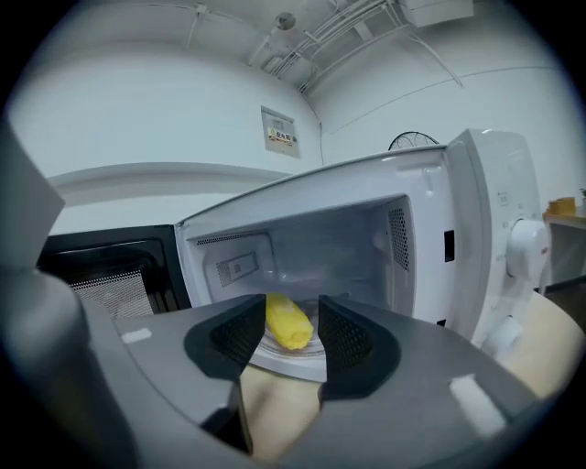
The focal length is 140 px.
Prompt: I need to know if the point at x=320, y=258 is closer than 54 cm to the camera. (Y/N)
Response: Y

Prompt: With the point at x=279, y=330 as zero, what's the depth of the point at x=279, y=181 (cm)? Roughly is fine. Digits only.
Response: -3

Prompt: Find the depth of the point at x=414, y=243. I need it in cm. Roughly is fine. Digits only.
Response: 8

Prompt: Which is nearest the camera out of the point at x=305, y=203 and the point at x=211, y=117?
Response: point at x=305, y=203

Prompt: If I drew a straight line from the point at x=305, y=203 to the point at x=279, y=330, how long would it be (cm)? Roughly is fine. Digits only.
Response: 14

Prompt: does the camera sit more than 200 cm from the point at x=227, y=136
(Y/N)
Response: N

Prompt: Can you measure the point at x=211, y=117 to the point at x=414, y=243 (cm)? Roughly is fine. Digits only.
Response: 132

